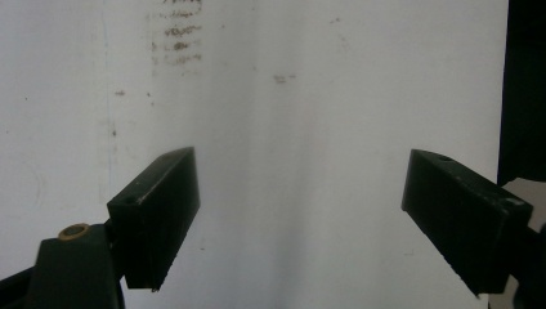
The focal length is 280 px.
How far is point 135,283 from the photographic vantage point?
70 mm

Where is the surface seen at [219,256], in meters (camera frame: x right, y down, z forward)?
(-0.043, 0.081, 0.222)

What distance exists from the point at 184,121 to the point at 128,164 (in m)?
0.058

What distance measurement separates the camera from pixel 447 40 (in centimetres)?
20.2

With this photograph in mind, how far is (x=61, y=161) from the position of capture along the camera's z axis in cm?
22.5

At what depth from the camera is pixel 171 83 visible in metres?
0.216

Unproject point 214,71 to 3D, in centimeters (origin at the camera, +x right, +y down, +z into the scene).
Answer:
(-4.5, -6.4, 21.3)

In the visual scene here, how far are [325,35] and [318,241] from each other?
0.156m

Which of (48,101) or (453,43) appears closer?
(453,43)

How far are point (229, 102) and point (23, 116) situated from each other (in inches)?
6.68

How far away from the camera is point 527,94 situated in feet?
1.064

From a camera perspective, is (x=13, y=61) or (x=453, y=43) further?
(x=13, y=61)

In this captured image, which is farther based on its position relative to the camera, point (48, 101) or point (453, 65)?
point (48, 101)

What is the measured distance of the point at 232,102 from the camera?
0.214 m

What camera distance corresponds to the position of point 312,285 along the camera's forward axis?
218 mm

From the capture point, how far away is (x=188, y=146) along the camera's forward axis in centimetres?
21.8

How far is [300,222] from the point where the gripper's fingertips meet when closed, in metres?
0.113

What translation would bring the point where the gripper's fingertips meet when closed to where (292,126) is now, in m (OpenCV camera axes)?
(0.005, -0.029, 0.099)

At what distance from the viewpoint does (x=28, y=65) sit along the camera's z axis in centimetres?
22.2

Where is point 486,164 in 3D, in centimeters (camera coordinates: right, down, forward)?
(15.8, 0.7, 20.6)

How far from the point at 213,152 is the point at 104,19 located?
0.134 metres

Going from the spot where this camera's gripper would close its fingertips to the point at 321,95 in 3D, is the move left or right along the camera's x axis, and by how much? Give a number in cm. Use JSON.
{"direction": "right", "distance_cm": 2.6}

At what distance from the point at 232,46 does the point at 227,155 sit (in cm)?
8.2

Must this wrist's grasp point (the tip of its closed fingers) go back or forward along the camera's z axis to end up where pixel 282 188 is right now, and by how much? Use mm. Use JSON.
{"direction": "forward", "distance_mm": 102}

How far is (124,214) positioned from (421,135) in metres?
0.205
